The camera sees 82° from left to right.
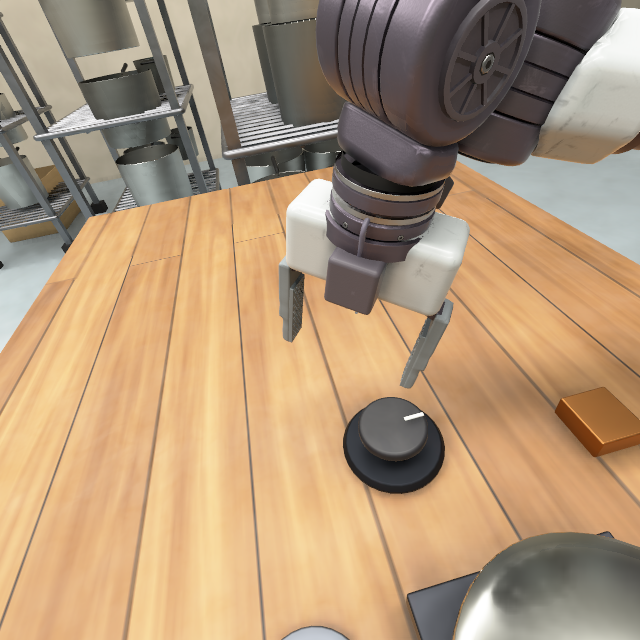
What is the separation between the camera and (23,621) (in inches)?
12.11

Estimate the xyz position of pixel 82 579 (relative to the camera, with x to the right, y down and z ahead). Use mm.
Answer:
(-212, 231, 326)

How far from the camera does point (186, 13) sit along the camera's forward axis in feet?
10.978

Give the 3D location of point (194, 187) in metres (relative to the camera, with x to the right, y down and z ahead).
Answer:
(-0.892, -0.942, 2.602)

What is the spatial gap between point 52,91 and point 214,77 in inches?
145.51

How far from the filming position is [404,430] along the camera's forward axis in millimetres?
352

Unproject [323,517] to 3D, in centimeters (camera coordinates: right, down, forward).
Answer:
(0.3, 18.3, 33.9)

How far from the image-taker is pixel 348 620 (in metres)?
0.281

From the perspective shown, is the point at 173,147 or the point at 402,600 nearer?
the point at 402,600

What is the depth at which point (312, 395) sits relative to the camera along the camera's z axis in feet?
1.468

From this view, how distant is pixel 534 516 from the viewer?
0.318 meters

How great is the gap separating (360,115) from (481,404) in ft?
1.103

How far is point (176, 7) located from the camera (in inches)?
130.20

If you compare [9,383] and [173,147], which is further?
[173,147]

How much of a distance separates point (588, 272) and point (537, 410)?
0.961 ft

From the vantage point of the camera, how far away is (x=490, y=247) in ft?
2.107

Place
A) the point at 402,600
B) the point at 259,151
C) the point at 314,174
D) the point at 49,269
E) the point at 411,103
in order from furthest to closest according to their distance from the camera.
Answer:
the point at 49,269
the point at 259,151
the point at 314,174
the point at 402,600
the point at 411,103

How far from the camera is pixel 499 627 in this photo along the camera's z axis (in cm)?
19.5

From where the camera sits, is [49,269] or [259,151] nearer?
[259,151]

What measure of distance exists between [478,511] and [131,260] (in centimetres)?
76.8

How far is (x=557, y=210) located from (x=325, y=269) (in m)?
2.614

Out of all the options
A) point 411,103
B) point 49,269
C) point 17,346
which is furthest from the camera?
point 49,269

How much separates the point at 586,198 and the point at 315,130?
2.120 m
